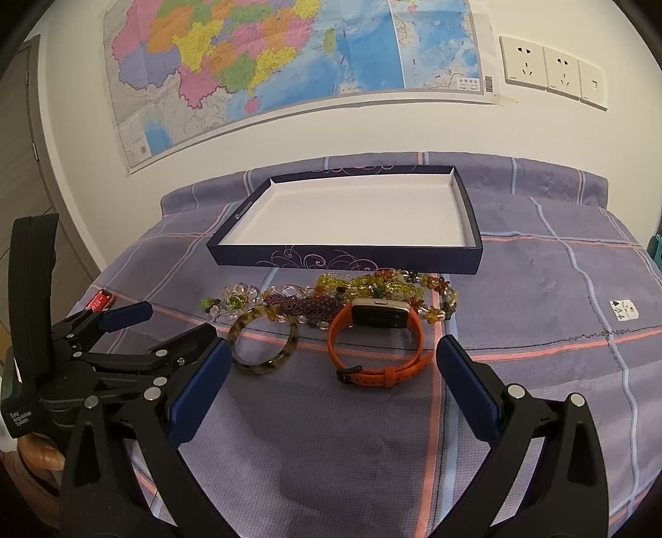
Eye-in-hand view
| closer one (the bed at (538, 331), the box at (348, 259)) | the bed |
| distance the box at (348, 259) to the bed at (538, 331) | 18.1 cm |
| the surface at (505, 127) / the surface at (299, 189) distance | 37.6 cm |
